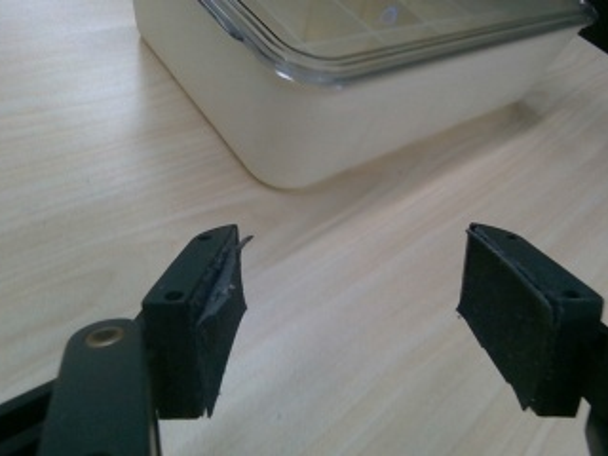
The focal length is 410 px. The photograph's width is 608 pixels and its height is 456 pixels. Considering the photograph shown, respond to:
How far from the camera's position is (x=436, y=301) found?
0.702 feet

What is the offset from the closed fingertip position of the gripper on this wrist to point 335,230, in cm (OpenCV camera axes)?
(0.5, -0.6, 11.3)

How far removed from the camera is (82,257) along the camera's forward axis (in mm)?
185

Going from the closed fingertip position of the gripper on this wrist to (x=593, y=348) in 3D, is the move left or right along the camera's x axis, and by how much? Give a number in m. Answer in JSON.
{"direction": "right", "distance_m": 0.037}

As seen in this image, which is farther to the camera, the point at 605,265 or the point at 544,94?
the point at 544,94

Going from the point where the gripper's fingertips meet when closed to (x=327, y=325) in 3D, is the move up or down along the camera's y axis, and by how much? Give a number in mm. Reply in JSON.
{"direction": "down", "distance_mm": 38}

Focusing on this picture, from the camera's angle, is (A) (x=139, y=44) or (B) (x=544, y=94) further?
(B) (x=544, y=94)

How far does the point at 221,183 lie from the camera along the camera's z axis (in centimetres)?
22.8

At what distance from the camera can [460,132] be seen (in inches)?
12.25

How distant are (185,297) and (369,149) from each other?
0.192 metres

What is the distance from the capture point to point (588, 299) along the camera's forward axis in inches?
2.62

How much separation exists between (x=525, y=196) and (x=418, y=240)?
105 millimetres

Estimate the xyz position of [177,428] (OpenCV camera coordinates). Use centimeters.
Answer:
(-4.7, 7.5, 15.4)

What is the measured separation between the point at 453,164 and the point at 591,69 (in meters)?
0.307

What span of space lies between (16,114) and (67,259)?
0.324 ft

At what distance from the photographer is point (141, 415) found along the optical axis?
52 millimetres

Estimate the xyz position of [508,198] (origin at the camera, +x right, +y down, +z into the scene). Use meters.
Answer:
(0.140, -0.020, 0.277)

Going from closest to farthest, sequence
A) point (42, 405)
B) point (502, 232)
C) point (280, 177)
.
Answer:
1. point (42, 405)
2. point (502, 232)
3. point (280, 177)

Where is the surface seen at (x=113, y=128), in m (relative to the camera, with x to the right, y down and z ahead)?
(-0.107, -0.056, 0.233)

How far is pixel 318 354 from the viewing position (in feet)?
0.600

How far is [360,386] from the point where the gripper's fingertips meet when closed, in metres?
0.091

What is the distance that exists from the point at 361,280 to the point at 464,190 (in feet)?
0.361

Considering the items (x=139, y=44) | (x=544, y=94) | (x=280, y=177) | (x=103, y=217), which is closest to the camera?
(x=103, y=217)

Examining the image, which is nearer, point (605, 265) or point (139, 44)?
point (605, 265)

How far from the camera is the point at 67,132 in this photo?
0.224 m

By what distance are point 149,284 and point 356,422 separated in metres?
0.107

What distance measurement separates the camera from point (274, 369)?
175 millimetres
